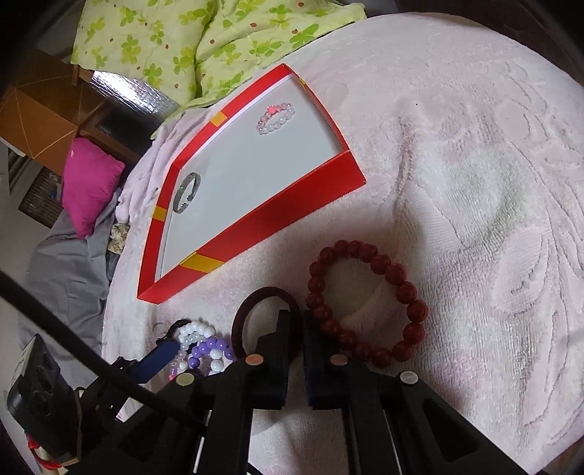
**Question:** What is the distance between the spot at pixel 229,441 and the spot at pixel 135,140, measured point to point in centimeters?
**Answer:** 119.5

**Question:** What's the as-the-crow-flies distance from the spot at pixel 475,323 to the spot at pixel 287,357 in centimeters?
**Answer:** 8.5

**Question:** Give me the direct distance from the spot at pixel 188,301 to the spot at pixel 188,229. (in centimeters)
**Answer:** 8.9

**Question:** Give the depth of the spot at pixel 287,357 relative to the camera. (in centimeters)
**Answer:** 8.4

**Question:** Say the depth of the spot at pixel 239,285. (in centimeters)
**Answer:** 16.2

**Question:** Which sits in front relative to the camera, the spot at pixel 229,441 or the spot at pixel 188,229?
**Answer:** spot at pixel 229,441

**Question:** how far away is the spot at pixel 475,323 from the camera in this shot
(in centimeters)
**Answer:** 7.3

**Question:** What is the distance between the camera and the spot at pixel 135,140 in centimeters?
**Answer:** 75.4

